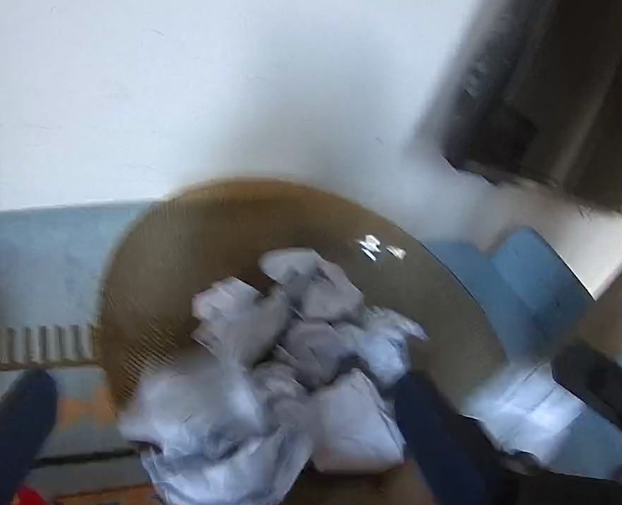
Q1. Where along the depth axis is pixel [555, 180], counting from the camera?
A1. 34.8cm

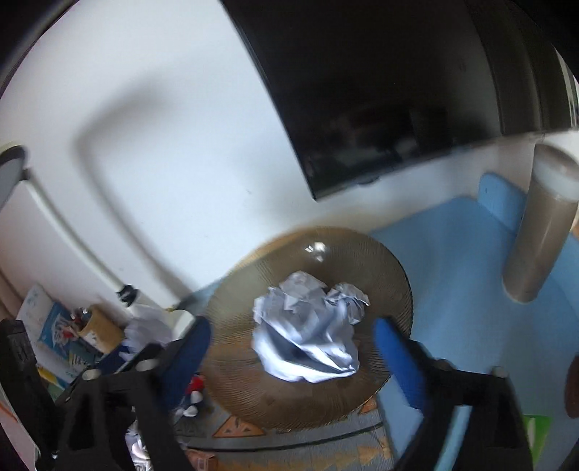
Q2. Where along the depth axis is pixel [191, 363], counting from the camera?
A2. 8.1cm

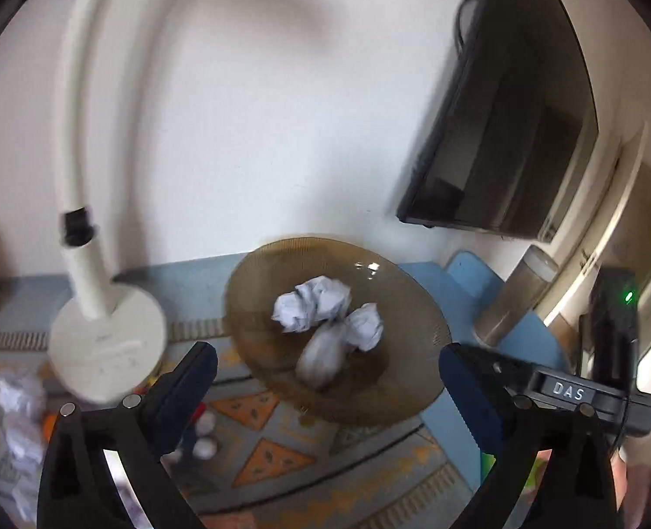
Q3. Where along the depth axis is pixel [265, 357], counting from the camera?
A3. 26.0cm

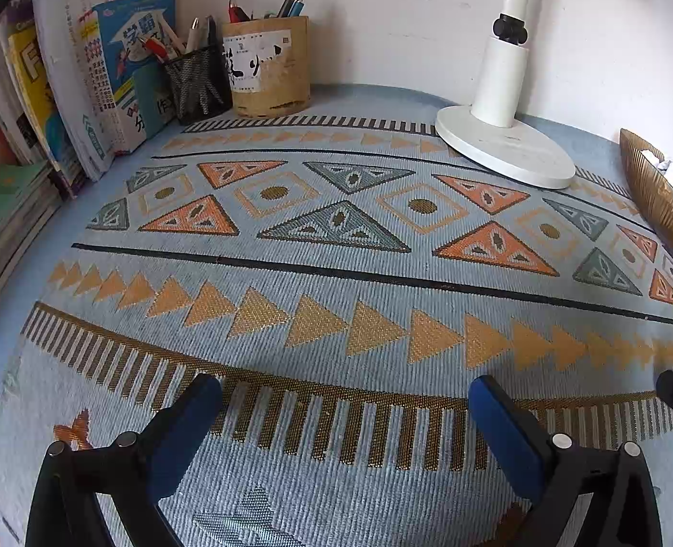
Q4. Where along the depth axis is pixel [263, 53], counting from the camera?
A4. 23.7cm

